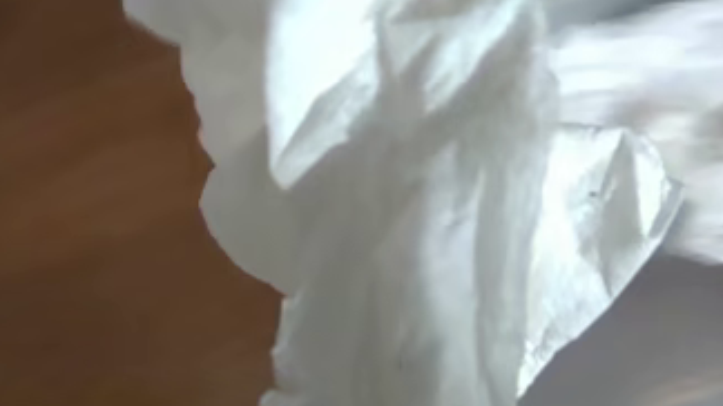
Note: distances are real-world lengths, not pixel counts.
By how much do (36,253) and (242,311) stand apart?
90 millimetres

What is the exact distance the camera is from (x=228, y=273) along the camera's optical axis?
11.97 inches

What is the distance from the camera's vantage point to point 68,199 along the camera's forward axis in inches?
12.21

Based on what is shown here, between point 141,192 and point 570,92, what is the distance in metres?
0.18

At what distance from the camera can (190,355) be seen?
0.30 meters

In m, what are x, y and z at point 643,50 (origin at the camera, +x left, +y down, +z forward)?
(-0.116, -0.063, 0.292)

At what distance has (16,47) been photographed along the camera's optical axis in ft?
1.03

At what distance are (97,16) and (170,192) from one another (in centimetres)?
8.3

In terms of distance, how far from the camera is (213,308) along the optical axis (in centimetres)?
30.4

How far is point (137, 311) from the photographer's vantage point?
1.004 feet

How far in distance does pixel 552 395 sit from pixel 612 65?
137 millimetres

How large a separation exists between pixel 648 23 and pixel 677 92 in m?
0.03

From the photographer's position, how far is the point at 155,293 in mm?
306

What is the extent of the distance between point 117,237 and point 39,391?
0.234 ft

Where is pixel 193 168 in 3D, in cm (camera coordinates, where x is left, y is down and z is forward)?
(7.0, -1.5, 30.8)

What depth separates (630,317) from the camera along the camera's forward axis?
290mm

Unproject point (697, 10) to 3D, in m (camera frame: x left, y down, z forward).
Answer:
(-0.140, -0.080, 0.293)

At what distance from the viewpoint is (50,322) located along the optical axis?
1.010 ft
